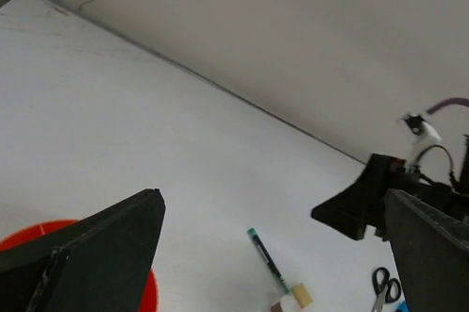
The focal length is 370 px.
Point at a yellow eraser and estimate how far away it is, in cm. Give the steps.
Location: (298, 291)
Opposite edges: (296, 285), (307, 305)
Apparent span = √((307 − 296)² + (305 − 285)²) = 23 px
Physical span ≈ 3.2 cm
Distance from the camera = focal length × physical span / apparent span = 370 × 3.2 / 23 = 51.5 cm
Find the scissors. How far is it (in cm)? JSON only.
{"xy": [389, 289], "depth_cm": 66.6}
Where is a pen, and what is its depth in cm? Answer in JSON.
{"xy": [252, 233], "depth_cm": 56.8}
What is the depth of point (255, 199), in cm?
61.8
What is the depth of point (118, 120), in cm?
55.4
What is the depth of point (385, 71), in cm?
73.7
